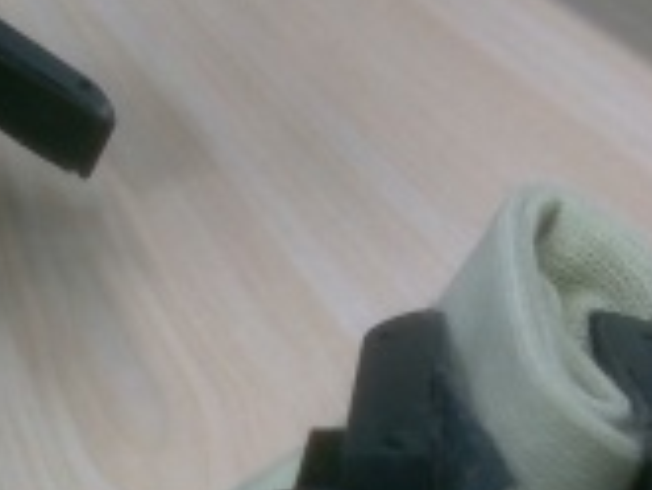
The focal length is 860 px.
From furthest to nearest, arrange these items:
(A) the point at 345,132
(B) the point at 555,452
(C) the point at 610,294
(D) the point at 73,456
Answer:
(A) the point at 345,132
(D) the point at 73,456
(C) the point at 610,294
(B) the point at 555,452

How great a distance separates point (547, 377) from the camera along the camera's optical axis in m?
0.079

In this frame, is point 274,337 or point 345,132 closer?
point 274,337

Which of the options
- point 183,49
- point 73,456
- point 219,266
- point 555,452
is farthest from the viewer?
point 183,49

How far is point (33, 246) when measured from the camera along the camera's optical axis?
0.802 feet

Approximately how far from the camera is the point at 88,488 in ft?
0.613

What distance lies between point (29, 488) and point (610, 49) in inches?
7.17

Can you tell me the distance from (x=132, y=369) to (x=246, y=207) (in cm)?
5.3

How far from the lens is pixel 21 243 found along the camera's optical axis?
24.7 cm

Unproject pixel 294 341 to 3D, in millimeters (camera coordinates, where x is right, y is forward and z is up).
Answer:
(-7, 197, -22)

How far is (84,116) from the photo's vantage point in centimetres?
22.1

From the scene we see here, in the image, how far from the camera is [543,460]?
0.250 feet

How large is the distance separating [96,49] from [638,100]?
17.9cm

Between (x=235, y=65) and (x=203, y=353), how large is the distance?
0.109 metres

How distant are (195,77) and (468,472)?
217 mm

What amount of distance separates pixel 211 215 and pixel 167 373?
0.049m

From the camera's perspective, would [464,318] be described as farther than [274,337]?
No

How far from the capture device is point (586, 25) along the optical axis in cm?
24.2

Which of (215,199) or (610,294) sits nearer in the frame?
(610,294)

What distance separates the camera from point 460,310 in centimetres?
9.5

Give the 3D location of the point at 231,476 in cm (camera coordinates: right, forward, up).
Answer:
(-1.9, 17.8, -4.8)

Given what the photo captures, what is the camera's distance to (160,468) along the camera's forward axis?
0.605 feet

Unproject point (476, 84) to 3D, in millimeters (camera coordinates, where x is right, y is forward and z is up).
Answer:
(42, 239, 44)
